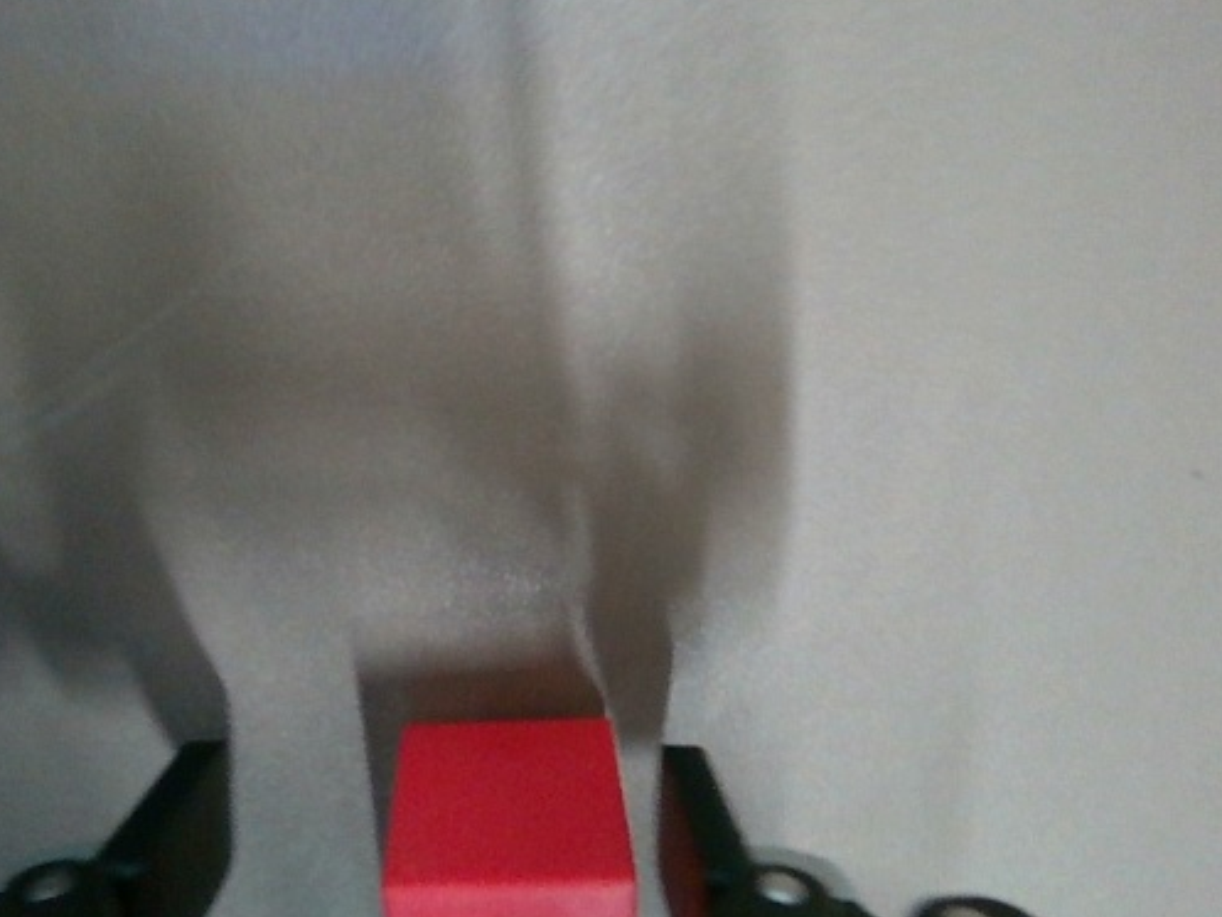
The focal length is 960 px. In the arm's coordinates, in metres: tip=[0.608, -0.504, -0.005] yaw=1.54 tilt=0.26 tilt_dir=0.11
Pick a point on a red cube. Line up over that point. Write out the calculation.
Red cube: pixel (507, 873)
Going straight down, the gripper lands at: (444, 825)
Error right in the image ≈ 0.009 m
Error up in the image ≈ 0.019 m, after correcting for the viewing angle (in raw pixels, the point is below the landing spot)
Image right, in the arm's axes = (cos(yaw), sin(yaw)) = (cos(1.54), sin(1.54)) = (0.031, 1.000)
Image up, in the arm's axes = (-sin(yaw), cos(yaw)) = (-1.000, 0.031)
Move = error right × image right + error up × image up = 0.009 × (0.031, 1.000) + 0.019 × (-1.000, 0.031) = (-0.019, 0.010) m
Target = tip + move = (0.608, -0.504) + (-0.019, 0.010) = (0.589, -0.494) m
Length of the move = √((-0.019)² + 0.010²) = 0.021 m
Lined up already (within 0.02 m)? 0.021 ≥ 0.02, so no
